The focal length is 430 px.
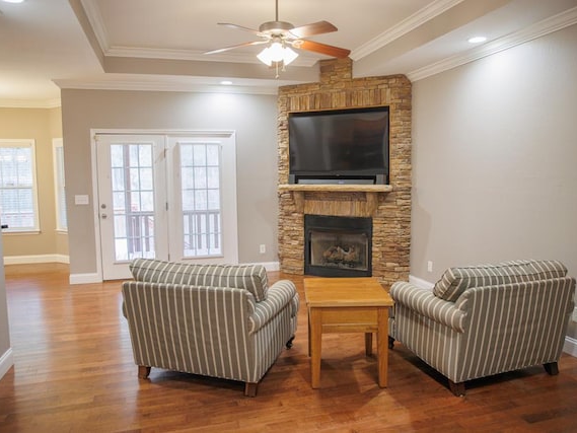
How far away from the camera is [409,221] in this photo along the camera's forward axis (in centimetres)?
544

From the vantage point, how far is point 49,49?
4120 mm

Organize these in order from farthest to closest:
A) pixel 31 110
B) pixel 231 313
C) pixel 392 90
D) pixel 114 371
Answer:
pixel 31 110 > pixel 392 90 > pixel 114 371 > pixel 231 313

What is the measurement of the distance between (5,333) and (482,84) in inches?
184

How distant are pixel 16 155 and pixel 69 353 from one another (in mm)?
5087

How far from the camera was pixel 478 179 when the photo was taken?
433 centimetres

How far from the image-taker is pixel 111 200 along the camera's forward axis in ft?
19.1

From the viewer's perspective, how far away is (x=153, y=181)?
5.91 meters

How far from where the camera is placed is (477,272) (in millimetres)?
2754

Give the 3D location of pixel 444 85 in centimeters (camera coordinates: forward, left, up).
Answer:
(474, -171, 144)

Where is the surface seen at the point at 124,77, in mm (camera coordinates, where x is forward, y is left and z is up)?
(5401, 2051, 1735)

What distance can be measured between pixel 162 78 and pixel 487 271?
4466 millimetres

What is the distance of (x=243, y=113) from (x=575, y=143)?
4.12 meters

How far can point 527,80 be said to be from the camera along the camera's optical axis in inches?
145

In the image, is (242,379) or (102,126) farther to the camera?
(102,126)

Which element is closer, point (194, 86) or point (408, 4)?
point (408, 4)

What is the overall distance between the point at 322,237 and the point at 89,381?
144 inches

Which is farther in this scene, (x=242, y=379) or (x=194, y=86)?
(x=194, y=86)

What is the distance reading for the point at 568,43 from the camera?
3306 mm

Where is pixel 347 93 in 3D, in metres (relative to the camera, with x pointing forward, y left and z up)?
(5.53, -0.75, 1.57)

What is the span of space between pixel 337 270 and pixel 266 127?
7.47ft

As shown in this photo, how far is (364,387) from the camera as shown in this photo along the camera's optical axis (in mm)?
2921

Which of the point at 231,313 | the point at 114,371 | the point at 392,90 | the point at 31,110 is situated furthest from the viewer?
the point at 31,110
